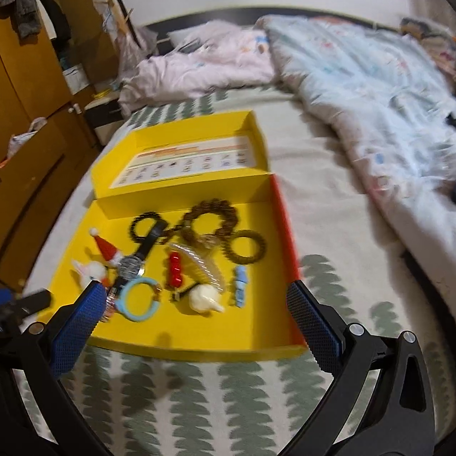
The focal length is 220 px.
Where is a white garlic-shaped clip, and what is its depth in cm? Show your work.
Location: (204, 296)
Opposite edges: (189, 299), (219, 298)
Span in pixels = √((219 − 189)² + (299 − 298)²) = 30 px
Real span ≈ 3.3 cm
Distance from the camera = focal length × real span / span in pixels = 220 × 3.3 / 30 = 24.2 cm
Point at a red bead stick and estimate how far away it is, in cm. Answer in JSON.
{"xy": [174, 280], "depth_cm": 27.0}
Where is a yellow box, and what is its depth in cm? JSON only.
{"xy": [256, 330], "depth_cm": 21.5}
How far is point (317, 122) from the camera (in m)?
0.499
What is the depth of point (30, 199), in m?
0.872
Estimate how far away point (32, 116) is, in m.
0.958
